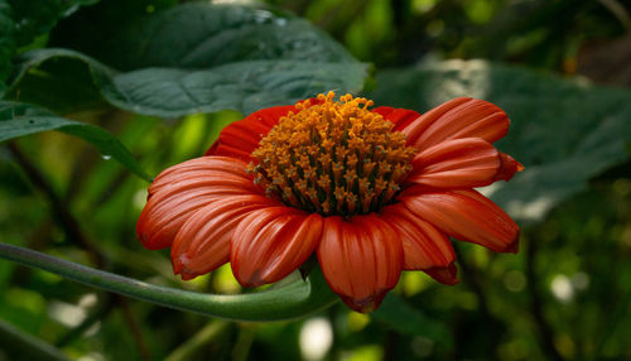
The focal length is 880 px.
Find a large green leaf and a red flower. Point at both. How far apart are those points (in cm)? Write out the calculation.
Large green leaf: pixel (200, 65), depth ≈ 21.2 cm
Red flower: pixel (337, 195), depth ≈ 15.7 cm
Gap across the image ≈ 4.4 cm
Depth gap = 21.2 − 15.7 = 5.5 cm
Straight-line distance = √(gap across the image² + depth gap²) = √(4.4² + 5.5²) = 7.0 cm
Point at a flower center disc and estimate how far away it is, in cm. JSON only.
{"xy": [332, 158], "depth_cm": 16.5}
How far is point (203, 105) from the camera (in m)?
0.178
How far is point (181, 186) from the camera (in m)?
0.155
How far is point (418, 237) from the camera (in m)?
0.143
